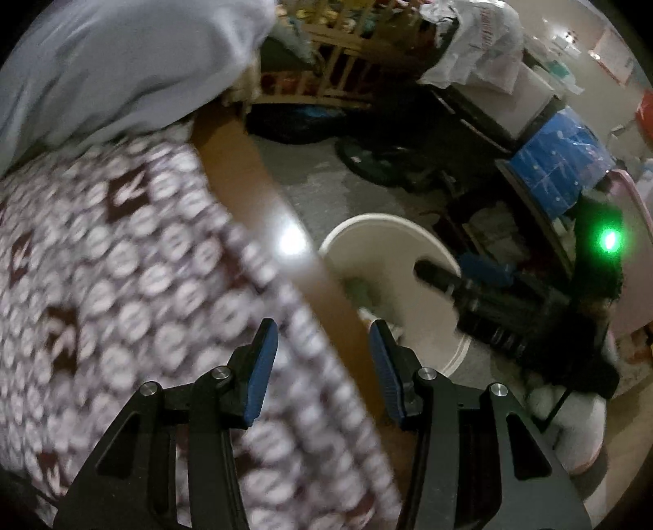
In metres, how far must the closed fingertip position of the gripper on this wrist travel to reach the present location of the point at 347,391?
0.05

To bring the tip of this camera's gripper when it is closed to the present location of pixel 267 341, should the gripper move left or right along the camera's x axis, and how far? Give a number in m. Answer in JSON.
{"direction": "left", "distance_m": 0.023}

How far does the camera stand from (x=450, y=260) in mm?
390

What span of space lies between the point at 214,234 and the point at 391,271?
36.8 cm

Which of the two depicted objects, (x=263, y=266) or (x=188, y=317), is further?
(x=263, y=266)

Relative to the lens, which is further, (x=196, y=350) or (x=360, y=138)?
(x=360, y=138)

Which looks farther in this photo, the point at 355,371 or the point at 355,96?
the point at 355,96

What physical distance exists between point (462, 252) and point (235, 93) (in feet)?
3.23

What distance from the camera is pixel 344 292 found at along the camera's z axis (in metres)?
0.20

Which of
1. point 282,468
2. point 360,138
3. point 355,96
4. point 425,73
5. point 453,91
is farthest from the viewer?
point 360,138

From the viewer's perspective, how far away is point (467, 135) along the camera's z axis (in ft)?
2.70

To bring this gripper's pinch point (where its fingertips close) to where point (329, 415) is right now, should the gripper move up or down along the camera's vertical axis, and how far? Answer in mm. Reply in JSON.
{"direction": "down", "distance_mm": 57}

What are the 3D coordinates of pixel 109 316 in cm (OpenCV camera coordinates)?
(-15.0, 3.5, 12.7)

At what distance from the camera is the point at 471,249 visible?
0.89 m

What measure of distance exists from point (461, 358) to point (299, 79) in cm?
97.8

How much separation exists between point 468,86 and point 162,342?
4.025ft

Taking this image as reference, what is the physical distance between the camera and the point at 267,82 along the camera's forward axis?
27.97 inches

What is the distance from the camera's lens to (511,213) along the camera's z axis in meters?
0.74

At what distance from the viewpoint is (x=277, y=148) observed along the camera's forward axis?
0.95m

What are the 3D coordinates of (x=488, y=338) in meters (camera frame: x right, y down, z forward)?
(0.096, 0.041, 0.118)

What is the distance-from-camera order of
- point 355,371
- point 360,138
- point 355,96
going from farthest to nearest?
point 360,138, point 355,96, point 355,371

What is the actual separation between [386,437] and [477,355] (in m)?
0.83

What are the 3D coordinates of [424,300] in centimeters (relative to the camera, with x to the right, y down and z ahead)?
(18.9, 6.4, 44.0)

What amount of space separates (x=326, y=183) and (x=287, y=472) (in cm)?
94.0

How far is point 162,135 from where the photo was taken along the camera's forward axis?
201mm

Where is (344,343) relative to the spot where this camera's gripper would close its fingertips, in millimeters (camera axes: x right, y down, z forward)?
(16, 21, 47)

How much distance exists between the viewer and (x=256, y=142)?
36.61 inches
